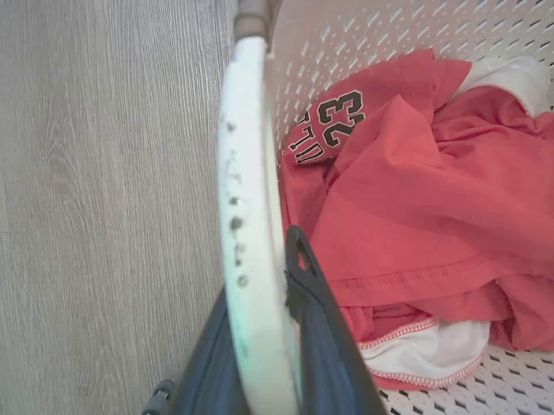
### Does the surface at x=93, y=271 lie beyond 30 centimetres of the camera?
yes

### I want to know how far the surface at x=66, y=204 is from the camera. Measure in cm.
Depth: 35.4 centimetres.

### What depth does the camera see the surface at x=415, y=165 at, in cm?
13.9 centimetres from the camera.

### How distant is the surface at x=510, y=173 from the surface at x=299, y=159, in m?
Around 0.132 metres.

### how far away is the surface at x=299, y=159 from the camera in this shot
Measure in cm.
19.2 centimetres, roughly.

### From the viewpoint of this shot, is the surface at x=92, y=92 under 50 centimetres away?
yes

